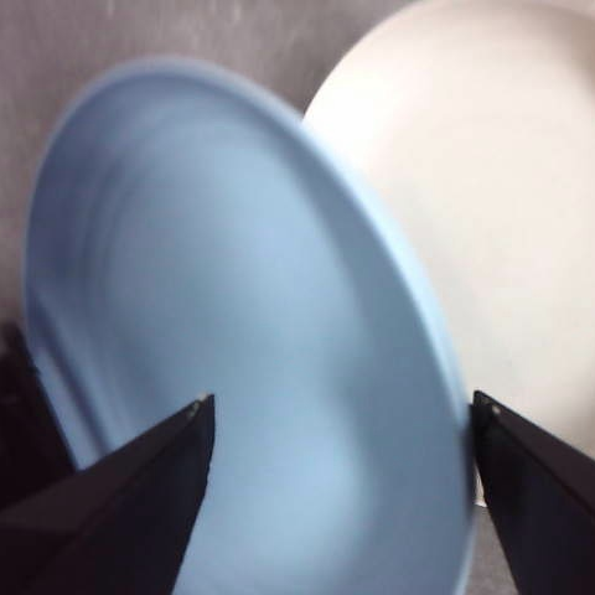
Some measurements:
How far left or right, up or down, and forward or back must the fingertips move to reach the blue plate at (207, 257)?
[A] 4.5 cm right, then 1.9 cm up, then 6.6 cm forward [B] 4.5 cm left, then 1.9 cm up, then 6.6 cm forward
[B] 4.5 cm left, then 1.9 cm up, then 6.6 cm forward
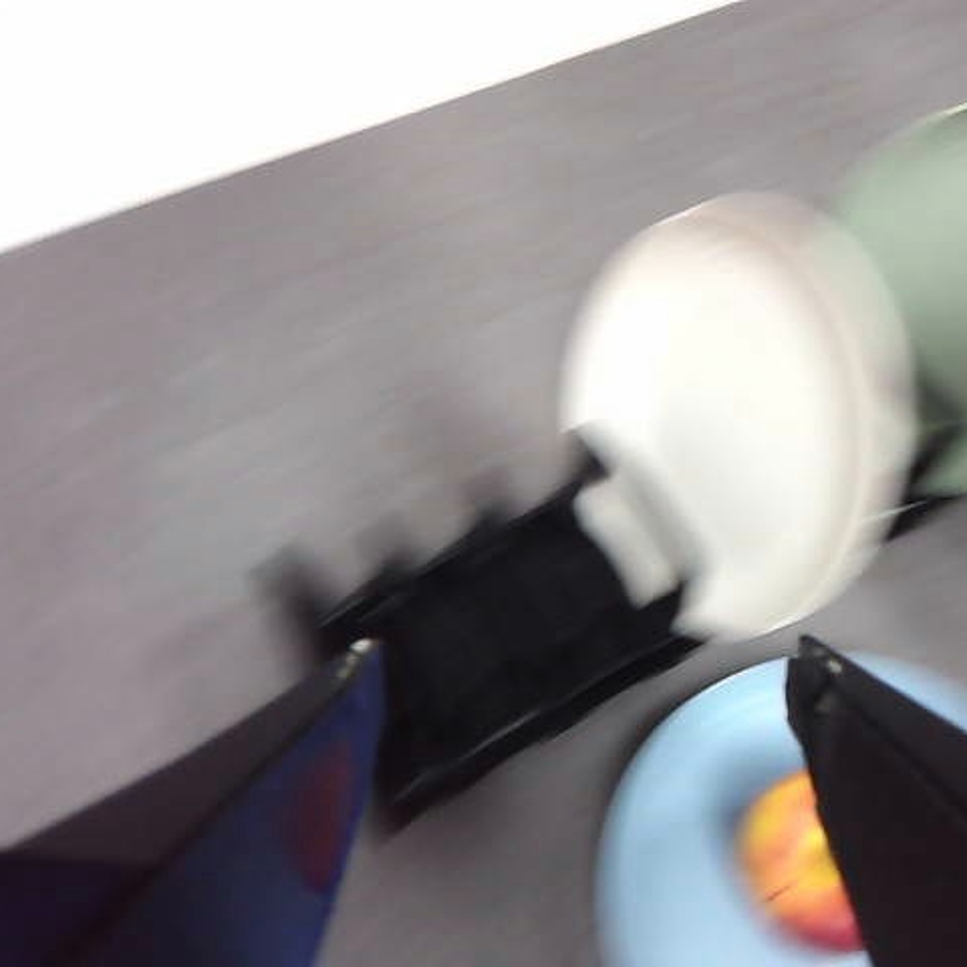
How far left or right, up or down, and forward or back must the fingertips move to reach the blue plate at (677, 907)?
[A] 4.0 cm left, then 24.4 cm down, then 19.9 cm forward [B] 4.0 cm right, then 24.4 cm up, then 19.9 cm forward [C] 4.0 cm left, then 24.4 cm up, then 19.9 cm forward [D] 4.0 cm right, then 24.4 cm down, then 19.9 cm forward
[D] 4.0 cm right, then 24.4 cm down, then 19.9 cm forward
